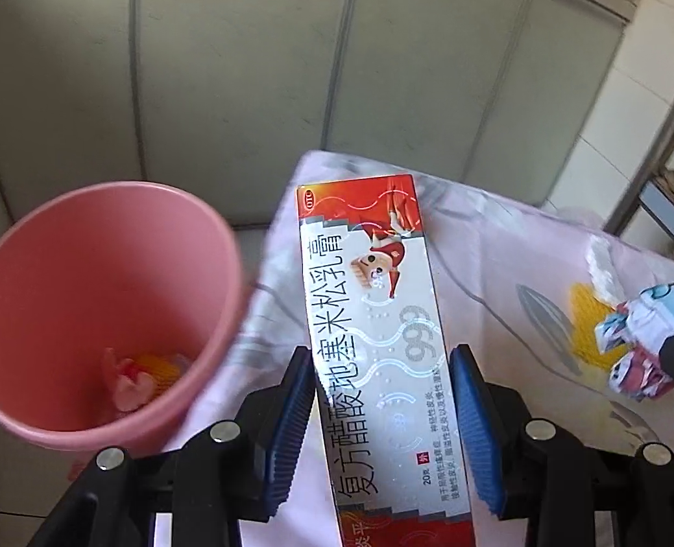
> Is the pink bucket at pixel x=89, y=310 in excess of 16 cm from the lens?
Yes.
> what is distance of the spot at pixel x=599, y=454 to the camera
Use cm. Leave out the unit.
6.8
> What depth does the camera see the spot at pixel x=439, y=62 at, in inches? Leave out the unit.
29.2
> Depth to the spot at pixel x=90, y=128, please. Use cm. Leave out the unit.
64.6
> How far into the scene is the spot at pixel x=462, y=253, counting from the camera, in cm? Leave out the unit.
31.7
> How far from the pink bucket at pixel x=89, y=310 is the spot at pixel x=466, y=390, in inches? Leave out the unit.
14.8
